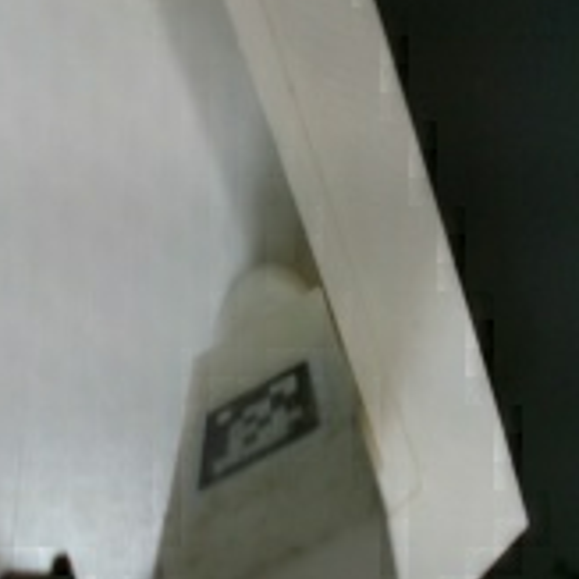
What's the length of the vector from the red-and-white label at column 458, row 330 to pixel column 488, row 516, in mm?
not in this picture
What is the depth value of pixel column 531, row 406, in mm?
about 166 mm
Range to pixel column 538, row 399, in mm?
about 166 mm
